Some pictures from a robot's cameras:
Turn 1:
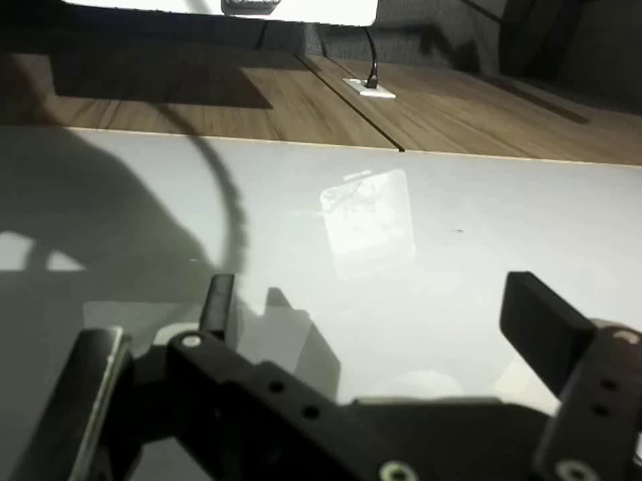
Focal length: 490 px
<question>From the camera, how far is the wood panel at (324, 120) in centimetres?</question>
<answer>83.4cm</answer>
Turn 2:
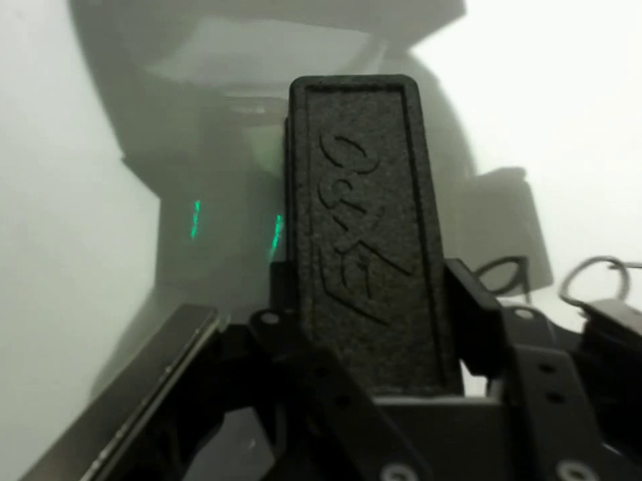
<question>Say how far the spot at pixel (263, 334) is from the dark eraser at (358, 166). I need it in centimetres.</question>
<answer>7.5cm</answer>
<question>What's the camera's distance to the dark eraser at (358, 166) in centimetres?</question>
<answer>16.7cm</answer>
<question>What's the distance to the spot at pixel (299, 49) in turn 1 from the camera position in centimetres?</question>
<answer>143.0cm</answer>
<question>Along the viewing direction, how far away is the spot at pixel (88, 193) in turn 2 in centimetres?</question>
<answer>20.7cm</answer>
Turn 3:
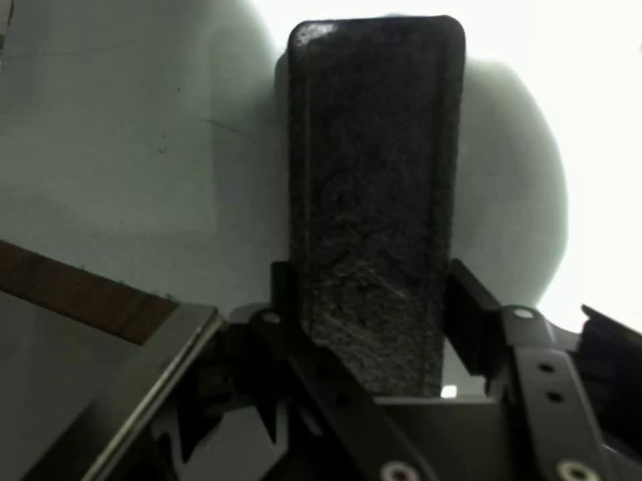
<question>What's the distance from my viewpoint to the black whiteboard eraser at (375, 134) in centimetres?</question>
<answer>14.5cm</answer>
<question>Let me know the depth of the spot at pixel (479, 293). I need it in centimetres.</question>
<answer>14.3cm</answer>
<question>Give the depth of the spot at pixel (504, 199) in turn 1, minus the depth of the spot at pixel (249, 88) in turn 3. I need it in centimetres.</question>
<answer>46.4cm</answer>
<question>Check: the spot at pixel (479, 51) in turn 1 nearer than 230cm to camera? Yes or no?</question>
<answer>yes</answer>
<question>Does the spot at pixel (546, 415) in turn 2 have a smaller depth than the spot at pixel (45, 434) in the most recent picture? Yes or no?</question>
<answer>yes</answer>
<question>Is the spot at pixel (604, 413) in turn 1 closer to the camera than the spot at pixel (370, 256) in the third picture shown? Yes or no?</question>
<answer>yes</answer>
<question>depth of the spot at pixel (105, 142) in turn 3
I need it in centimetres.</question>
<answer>17.8cm</answer>
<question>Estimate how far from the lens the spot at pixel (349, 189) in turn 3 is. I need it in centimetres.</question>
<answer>14.9cm</answer>
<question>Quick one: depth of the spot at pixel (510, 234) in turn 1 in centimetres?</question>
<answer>54.1cm</answer>
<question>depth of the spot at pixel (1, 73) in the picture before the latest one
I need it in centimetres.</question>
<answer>22.1cm</answer>
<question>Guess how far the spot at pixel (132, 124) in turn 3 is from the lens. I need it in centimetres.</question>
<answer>17.6cm</answer>
